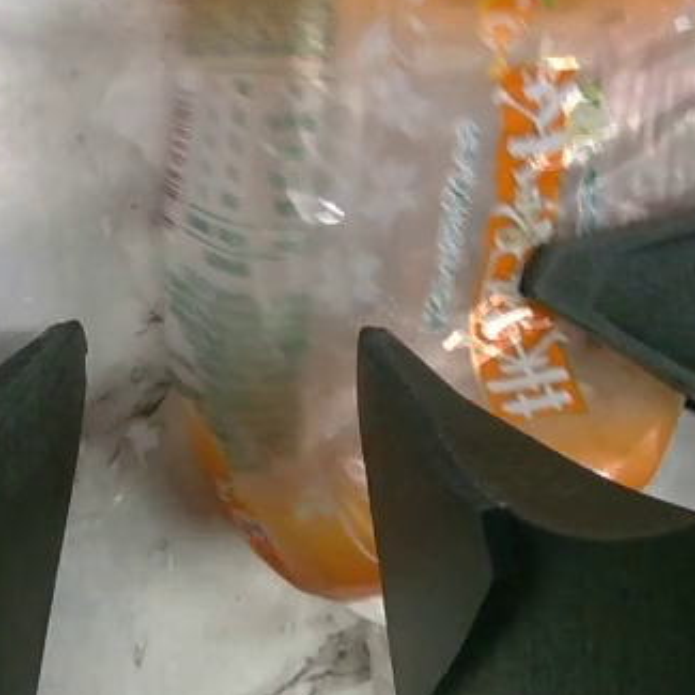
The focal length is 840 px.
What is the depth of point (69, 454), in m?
0.136
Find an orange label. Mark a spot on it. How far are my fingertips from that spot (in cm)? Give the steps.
Where the fingertips would meet: at (219, 345), depth ~ 14.9 cm
Orange label: at (518, 341), depth ~ 16.6 cm
Ahead = object depth - fingertip depth = 16.6 - 14.9 = 1.7 cm
Right of the fingertips ~ 5.9 cm
Down from the fingertips ~ 0.1 cm
Distance = sqrt(ahead**2 + right**2 + down**2) = sqrt(1.7**2 + 5.9**2 + 0.1**2) = 6.1 cm
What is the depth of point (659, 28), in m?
0.163
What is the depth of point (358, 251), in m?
0.144
